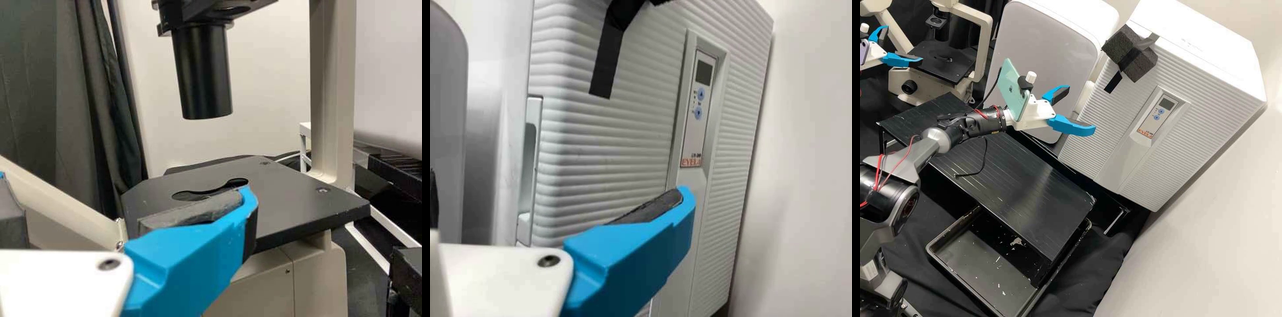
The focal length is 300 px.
(1) Is the distance from the camera to pixel 826,198 smaller than the distance from the camera to pixel 540,103? Format: JSON
Solution: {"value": false}
(2) From the camera, how far is the door at 608,146 in cm? Format: JSON
Solution: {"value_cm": 22.3}
(3) How far into the scene is the recessed handle at 529,171, counting from the camera in cm? Format: JSON
Solution: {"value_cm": 21.1}
(4) how far away is pixel 681,304 from the camera in this shot
Give it in cm. Format: JSON
Solution: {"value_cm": 33.7}
(5) camera distance: pixel 513,193 less than pixel 746,232? Format: JSON
Solution: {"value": true}
(6) what is distance between the door at 608,146 and the recessed handle at 529,171
Give it in cm. Format: JSON
Solution: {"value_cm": 5.9}
(7) Looking at this photo, what's the depth of pixel 529,15 in cm? Format: JSON
Solution: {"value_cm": 20.8}
